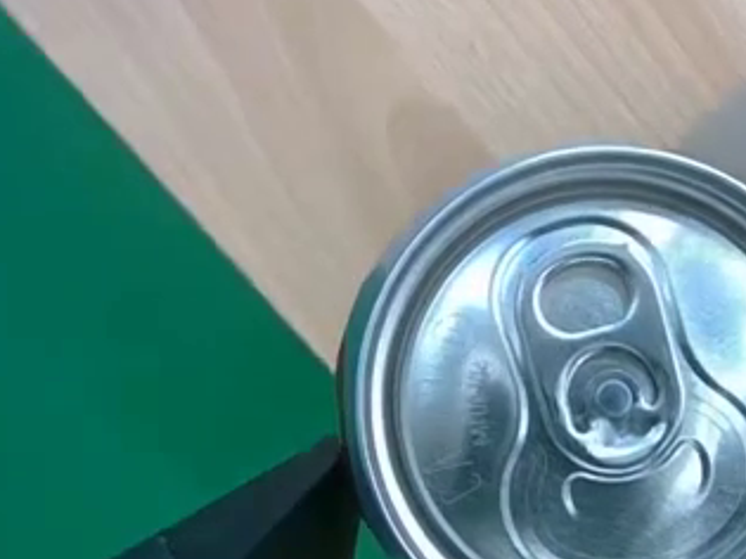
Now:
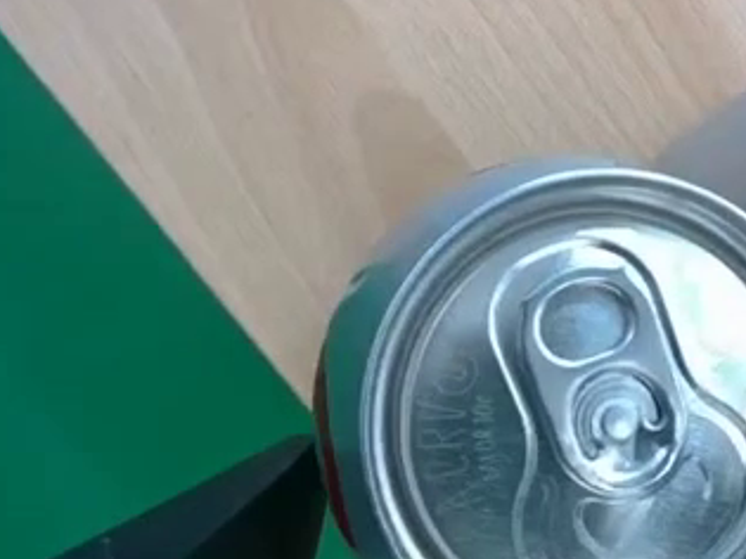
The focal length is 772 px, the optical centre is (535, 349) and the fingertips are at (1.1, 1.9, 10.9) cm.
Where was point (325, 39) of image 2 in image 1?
[355, 52]
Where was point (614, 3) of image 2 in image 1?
[628, 0]
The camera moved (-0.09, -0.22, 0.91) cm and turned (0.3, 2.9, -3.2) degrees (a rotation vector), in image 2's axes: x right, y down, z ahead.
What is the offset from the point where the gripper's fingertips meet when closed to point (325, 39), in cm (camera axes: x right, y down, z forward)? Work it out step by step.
Match in image 1: (355, 52)
Lens distortion: small
With the camera's turn undone = (355, 52) rotated by (-0.3, -2.9, 3.2) degrees = (331, 42)
Shift in x = 331 - 325 = 6 px, too small to triangulate
Depth ~ 19.4 cm
Right of the camera = (x - centre x) * depth / focal length = (325 - 535) * 19.4 / 772 = -5.3 cm
Down from the camera = (y - centre y) * depth / focal length = (39 - 349) * 19.4 / 772 = -7.8 cm
Offset = (right, down, depth) - fingertips = (-5.3, -7.8, 19.4) - (1.1, 1.9, 10.9) = (-6.4, -9.7, 8.5) cm
Between the fingers? no
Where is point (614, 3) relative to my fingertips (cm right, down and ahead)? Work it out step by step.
Match in image 1: (628, 0)
Lens distortion: small
With the camera's turn undone = (628, 0) rotated by (-0.3, -2.9, 3.2) degrees = (607, 11)
Shift in y = 11 - 3 = 8 px, too small to triangulate
Depth ~ 21.0 cm
Right of the camera = (x - centre x) * depth / focal length = (614 - 535) * 21.0 / 772 = 2.1 cm
Down from the camera = (y - centre y) * depth / focal length = (3 - 349) * 21.0 / 772 = -9.4 cm
Offset = (right, down, depth) - fingertips = (2.1, -9.4, 21.0) - (1.1, 1.9, 10.9) = (1.0, -11.3, 10.1) cm
Between the fingers? no
